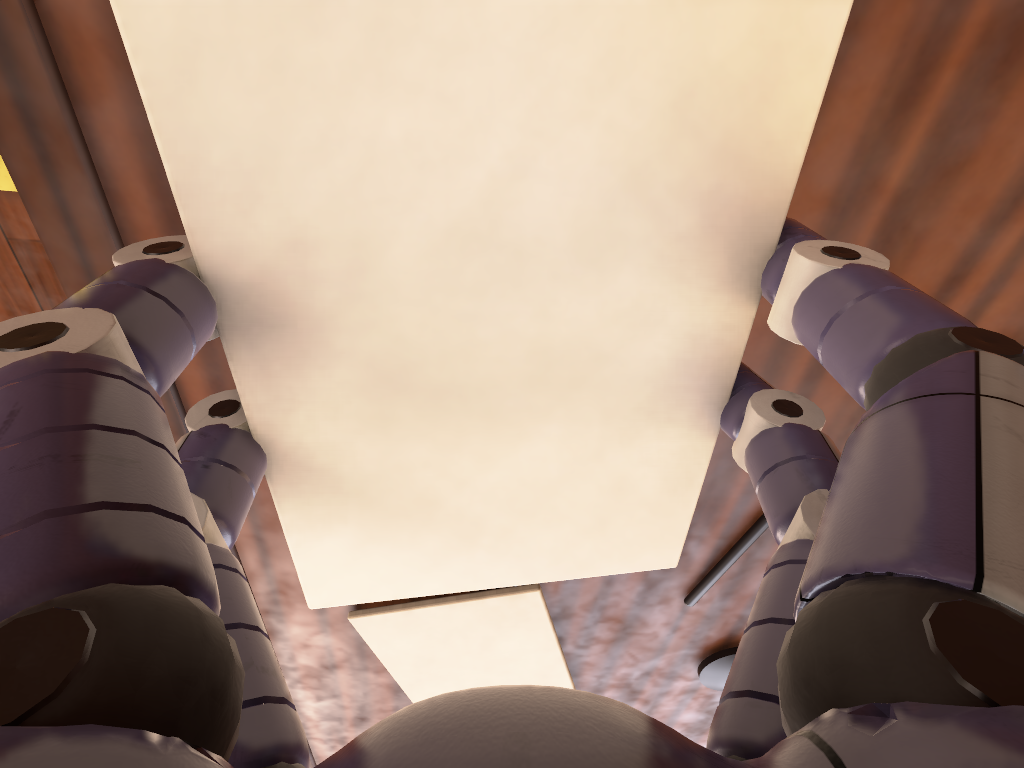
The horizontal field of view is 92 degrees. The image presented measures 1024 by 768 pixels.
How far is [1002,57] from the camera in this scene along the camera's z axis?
26.4 centimetres

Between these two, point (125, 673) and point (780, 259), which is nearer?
point (125, 673)

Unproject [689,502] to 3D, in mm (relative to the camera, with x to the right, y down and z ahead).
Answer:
(81, 54, 224)

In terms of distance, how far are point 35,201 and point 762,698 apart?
427 millimetres

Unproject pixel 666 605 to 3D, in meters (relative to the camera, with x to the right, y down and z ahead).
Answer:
(0.175, 0.251, 0.556)

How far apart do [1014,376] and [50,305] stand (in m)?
1.650

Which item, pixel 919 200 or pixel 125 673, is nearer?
pixel 125 673

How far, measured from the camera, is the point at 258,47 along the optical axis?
115mm

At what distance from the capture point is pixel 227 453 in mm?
160

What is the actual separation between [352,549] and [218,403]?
0.080 metres

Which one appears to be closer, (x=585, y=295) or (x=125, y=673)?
(x=125, y=673)

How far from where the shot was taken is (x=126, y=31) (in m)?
0.110

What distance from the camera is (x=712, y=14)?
125mm

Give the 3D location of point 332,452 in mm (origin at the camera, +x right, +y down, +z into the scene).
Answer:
(-66, 25, 180)

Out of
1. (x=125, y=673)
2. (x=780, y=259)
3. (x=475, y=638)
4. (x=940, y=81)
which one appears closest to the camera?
(x=125, y=673)

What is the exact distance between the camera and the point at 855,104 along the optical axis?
276 mm

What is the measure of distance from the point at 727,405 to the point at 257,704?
0.176 meters

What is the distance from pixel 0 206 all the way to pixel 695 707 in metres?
1.647

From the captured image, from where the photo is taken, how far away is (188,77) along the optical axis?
116 mm

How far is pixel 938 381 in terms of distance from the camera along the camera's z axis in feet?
0.293

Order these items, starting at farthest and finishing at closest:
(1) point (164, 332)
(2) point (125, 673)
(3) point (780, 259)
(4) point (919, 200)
(4) point (919, 200) > (3) point (780, 259) > (1) point (164, 332) > (2) point (125, 673)

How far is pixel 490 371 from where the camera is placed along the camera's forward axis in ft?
0.562

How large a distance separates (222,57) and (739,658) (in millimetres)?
186
